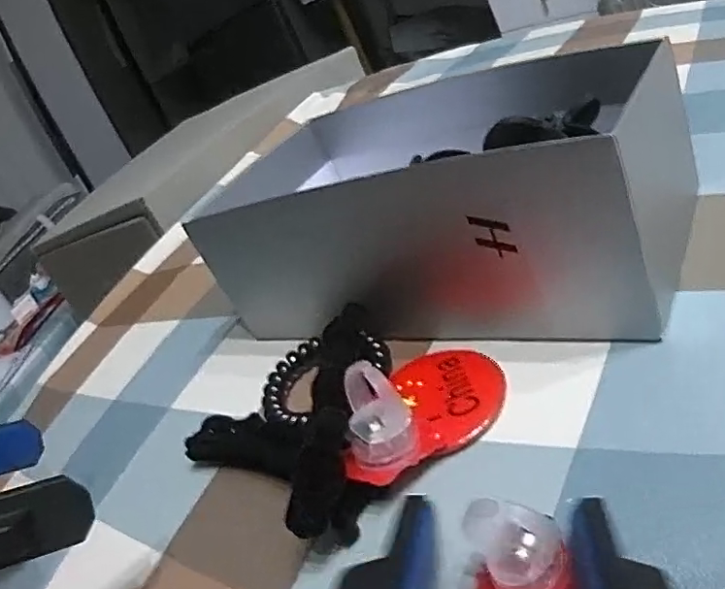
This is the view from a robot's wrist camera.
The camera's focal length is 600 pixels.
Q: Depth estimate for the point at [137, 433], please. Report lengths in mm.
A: 262 millimeters
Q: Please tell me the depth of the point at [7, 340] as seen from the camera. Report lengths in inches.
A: 39.4 inches
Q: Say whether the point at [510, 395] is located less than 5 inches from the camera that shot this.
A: no
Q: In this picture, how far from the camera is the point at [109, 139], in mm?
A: 2855 millimeters
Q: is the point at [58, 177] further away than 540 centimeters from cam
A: no
